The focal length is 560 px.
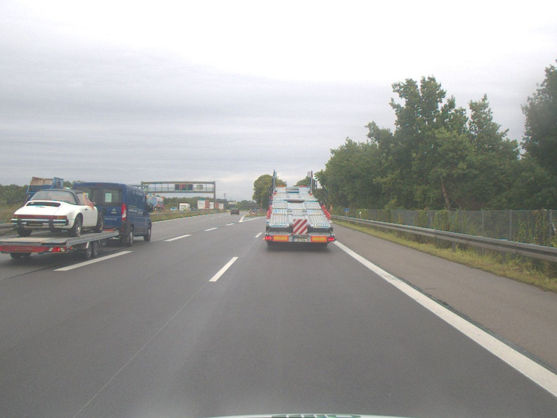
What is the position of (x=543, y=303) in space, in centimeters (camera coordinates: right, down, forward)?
(438, 150, 925)

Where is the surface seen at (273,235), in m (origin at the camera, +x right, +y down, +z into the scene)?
(-0.18, 0.89, 19.50)

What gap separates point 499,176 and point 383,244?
17971mm

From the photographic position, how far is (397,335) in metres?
6.79

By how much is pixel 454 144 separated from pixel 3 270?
30837 millimetres

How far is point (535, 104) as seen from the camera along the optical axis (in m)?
30.8

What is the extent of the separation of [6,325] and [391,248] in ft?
54.6

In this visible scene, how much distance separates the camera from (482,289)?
10737 mm

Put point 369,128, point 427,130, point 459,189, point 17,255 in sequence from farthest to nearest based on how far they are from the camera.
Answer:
point 369,128 → point 427,130 → point 459,189 → point 17,255

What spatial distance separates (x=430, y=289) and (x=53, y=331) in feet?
22.0

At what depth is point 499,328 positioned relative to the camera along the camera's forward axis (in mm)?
7254

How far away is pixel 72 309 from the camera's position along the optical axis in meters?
8.10

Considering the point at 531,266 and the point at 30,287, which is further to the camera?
the point at 531,266

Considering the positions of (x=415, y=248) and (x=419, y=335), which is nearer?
(x=419, y=335)

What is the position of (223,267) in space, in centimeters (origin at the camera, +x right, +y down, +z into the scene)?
(-138, 139, 1407)

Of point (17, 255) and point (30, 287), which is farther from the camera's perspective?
point (17, 255)

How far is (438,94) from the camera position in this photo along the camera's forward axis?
45.0 meters

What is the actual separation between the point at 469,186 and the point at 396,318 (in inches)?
1350

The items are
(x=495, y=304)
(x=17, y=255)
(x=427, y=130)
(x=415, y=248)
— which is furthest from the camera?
(x=427, y=130)

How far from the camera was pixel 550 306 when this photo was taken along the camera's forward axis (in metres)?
9.01

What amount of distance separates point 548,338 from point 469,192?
1298 inches

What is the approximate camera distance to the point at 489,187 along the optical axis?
38272 millimetres

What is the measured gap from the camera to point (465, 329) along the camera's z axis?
7184 millimetres
